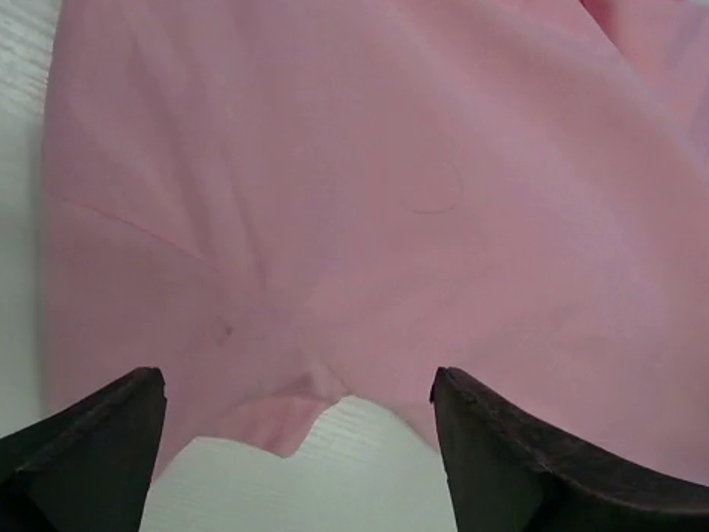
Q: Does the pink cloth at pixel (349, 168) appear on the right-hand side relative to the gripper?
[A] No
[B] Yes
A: [B]
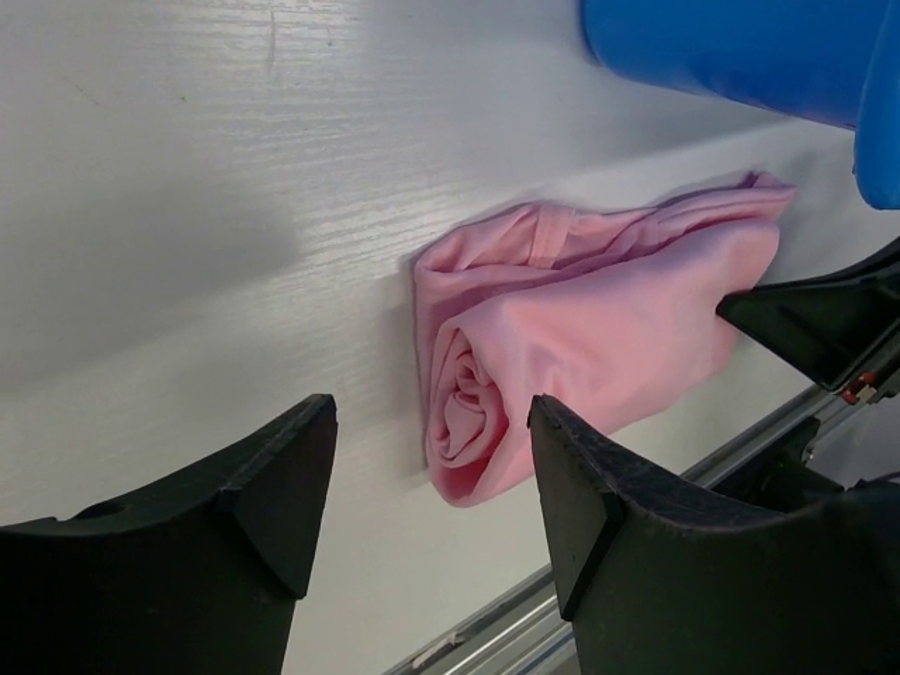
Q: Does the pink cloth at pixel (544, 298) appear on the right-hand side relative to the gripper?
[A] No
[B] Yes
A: [B]
